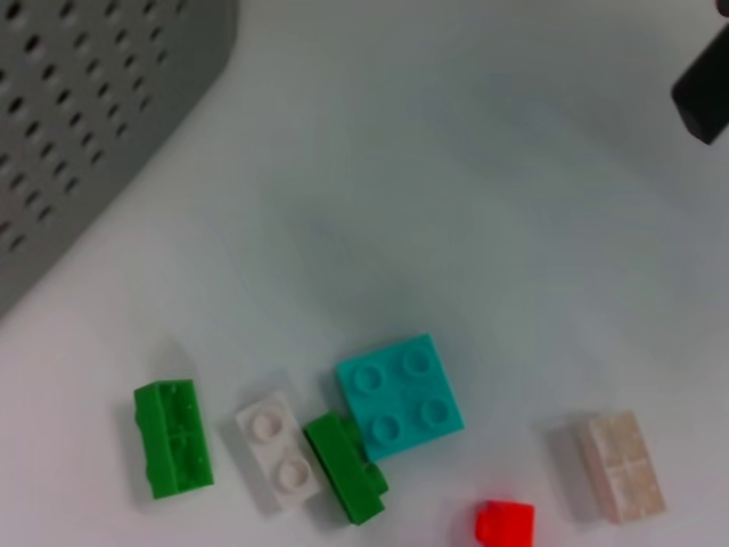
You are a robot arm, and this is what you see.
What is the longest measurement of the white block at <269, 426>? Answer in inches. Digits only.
1.2

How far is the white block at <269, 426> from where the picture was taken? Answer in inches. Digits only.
7.9

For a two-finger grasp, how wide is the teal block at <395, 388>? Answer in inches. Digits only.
1.2

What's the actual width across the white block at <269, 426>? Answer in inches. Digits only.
0.6

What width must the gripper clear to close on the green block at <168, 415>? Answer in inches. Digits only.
0.6

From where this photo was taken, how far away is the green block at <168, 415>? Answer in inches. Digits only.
7.8

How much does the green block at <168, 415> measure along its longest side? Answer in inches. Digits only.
1.2

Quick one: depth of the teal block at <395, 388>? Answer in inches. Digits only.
8.2

